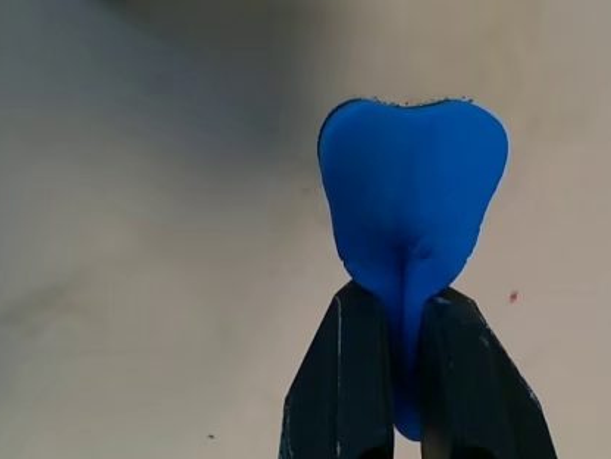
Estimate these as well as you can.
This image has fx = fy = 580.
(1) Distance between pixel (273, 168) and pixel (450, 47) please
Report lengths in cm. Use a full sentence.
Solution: The distance separating pixel (273, 168) and pixel (450, 47) is roughly 7.5 centimeters.
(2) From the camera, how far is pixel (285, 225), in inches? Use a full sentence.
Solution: The range from the camera to pixel (285, 225) is 8.4 inches.
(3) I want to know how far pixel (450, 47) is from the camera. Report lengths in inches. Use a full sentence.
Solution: The depth of pixel (450, 47) is 7.9 inches.
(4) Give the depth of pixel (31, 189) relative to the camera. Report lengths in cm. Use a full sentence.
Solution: The range from the camera to pixel (31, 189) is 19.9 centimeters.
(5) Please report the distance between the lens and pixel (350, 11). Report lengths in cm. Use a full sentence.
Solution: Pixel (350, 11) is at a depth of 20.1 centimeters.
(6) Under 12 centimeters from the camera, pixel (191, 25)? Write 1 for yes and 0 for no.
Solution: 0
